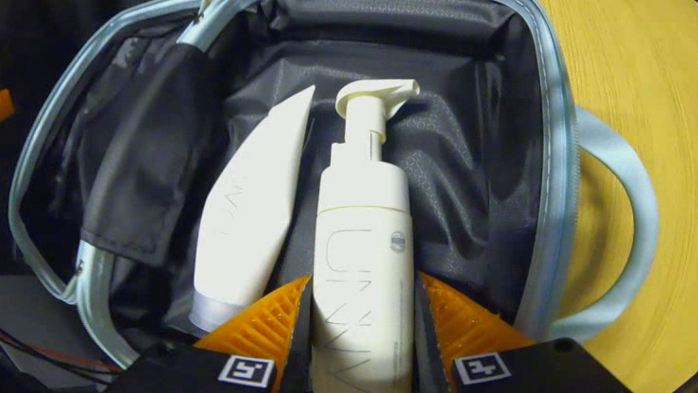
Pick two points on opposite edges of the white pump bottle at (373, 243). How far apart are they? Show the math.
Real span ≈ 4.1 cm
Edges: (315, 242), (411, 244)
Span in pixels = √((411 - 315)² + (244 - 242)²) = 96 px
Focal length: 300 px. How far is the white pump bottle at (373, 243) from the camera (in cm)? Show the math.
Depth = focal length × real span / span in pixels = 300 × 4.1 / 96 = 12.8 cm
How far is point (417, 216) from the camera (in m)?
0.16
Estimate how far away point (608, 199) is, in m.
0.17
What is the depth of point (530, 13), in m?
0.14
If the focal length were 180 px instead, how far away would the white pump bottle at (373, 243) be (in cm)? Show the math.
Depth = focal length × real span / span in pixels = 180 × 4.1 / 96 = 7.7 cm
